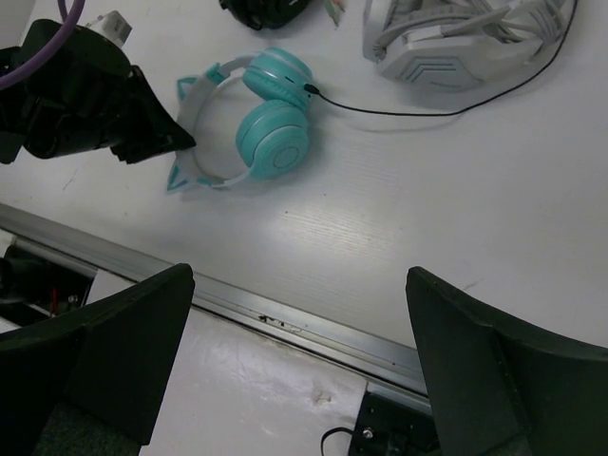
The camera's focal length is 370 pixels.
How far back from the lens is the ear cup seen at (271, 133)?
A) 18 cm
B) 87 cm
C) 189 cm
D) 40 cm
D)
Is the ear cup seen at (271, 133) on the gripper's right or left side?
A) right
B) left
B)
